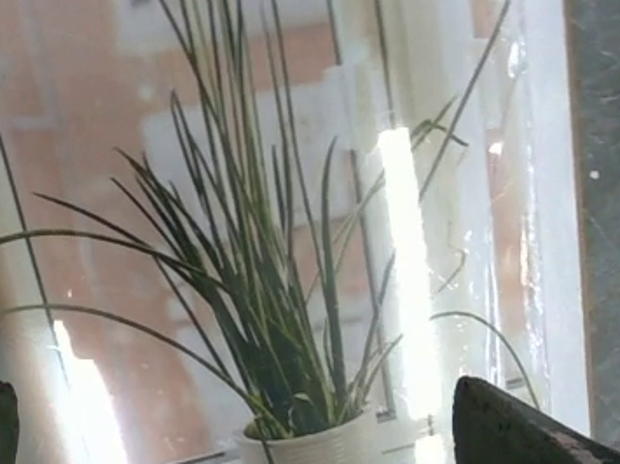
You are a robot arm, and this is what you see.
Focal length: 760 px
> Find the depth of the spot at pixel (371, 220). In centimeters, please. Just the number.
23.6
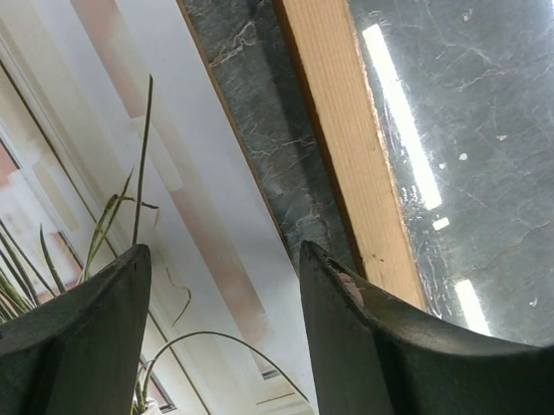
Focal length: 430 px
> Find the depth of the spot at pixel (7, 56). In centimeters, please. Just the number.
12.0
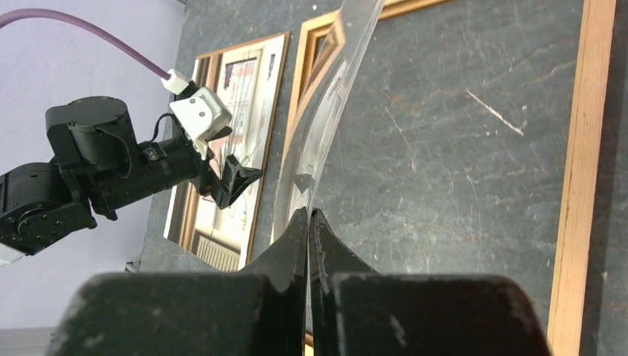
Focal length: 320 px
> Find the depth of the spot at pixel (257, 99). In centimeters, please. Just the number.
53.9
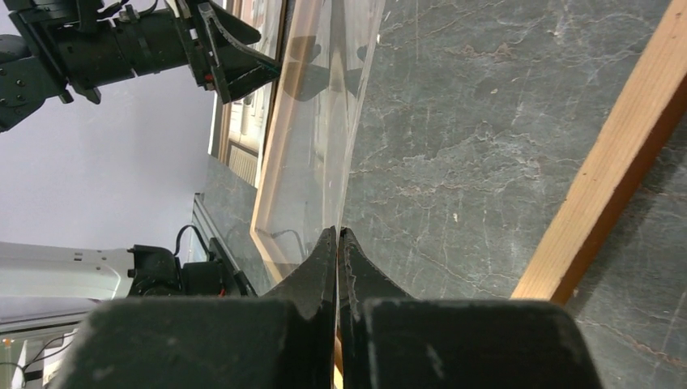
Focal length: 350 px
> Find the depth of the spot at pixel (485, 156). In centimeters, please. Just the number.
19.6
